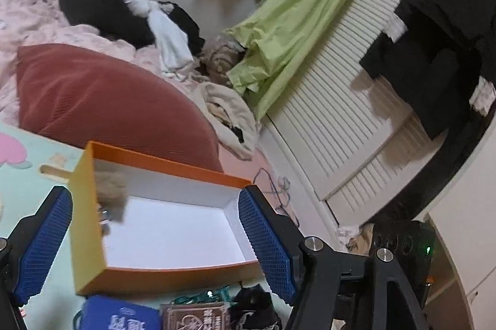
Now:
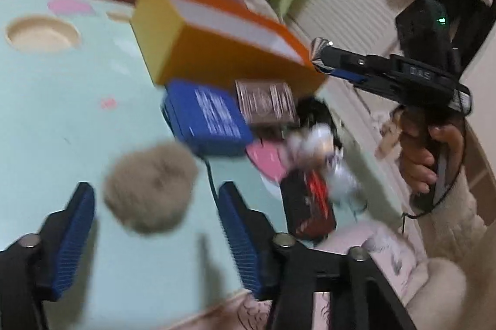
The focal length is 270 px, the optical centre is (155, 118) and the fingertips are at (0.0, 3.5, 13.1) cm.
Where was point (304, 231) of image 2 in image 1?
out of view
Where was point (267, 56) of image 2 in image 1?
[208, 271]
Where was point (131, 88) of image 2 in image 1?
[46, 297]
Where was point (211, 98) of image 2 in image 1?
[129, 325]
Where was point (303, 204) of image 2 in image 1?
out of view
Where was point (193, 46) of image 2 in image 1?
[116, 276]
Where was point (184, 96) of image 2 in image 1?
[98, 324]
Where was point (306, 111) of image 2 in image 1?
[243, 307]
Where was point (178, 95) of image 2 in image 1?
[92, 321]
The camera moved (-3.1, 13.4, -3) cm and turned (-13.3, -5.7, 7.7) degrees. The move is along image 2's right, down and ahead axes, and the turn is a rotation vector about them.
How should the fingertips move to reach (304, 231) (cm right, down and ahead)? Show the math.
In image 1: out of view, so can't triangulate
Estimated depth ≈ 17.1 cm
Right of the camera ≈ 11.4 cm
Down from the camera ≈ 8.7 cm
Offset = (right, down, depth) − fingertips = (11.4, 8.7, 17.1) − (0.0, 3.5, 13.1) = (11.4, 5.2, 4.0) cm
Is that point where the fingertips would close? no
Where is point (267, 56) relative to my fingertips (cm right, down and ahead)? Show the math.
In image 1: (208, 271)
Lens distortion: too large to triangulate
Estimated depth ≈ 24.3 cm
Right of the camera ≈ 10.9 cm
Down from the camera ≈ -6.0 cm
Offset = (right, down, depth) − fingertips = (10.9, -6.0, 24.3) − (0.0, 3.5, 13.1) = (10.9, -9.5, 11.2) cm
Is that point where the fingertips would close? no
